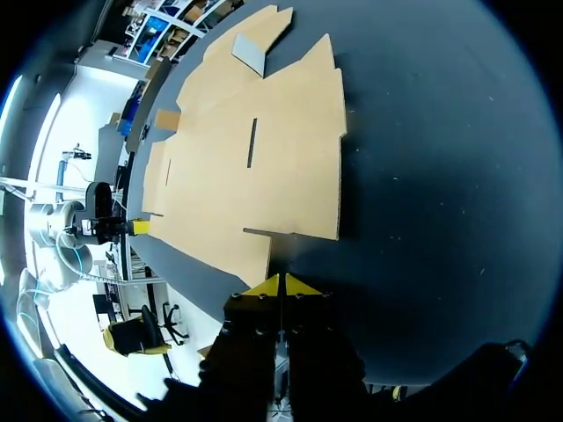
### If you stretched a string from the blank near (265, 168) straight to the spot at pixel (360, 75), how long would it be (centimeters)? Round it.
That's roughly 9 centimeters.

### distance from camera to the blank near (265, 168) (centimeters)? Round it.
Close to 12 centimeters.

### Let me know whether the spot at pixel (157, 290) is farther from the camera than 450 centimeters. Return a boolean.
False

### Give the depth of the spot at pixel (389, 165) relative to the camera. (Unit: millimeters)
I'd estimate 78 millimeters.

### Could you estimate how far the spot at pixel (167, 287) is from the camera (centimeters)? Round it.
About 204 centimeters from the camera.

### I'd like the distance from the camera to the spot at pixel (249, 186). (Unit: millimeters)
I'd estimate 131 millimeters.

